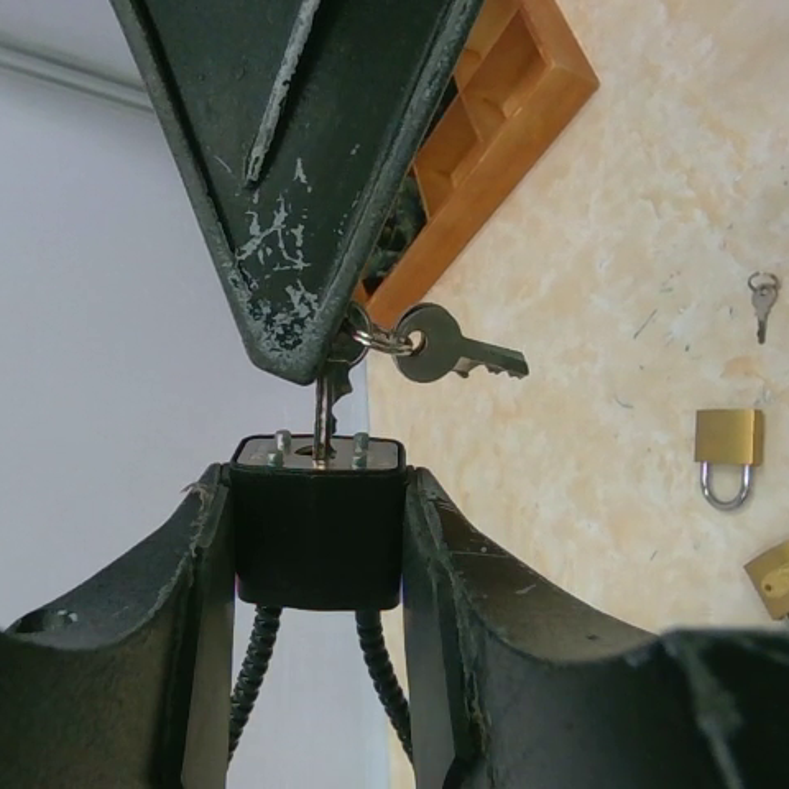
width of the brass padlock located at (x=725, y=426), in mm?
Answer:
34 mm
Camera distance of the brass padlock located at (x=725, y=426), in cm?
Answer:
40.2 cm
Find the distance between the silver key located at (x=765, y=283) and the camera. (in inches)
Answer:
15.9 in
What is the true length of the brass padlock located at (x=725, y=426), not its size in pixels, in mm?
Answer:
57 mm
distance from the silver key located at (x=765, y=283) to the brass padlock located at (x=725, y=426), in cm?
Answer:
8.5 cm
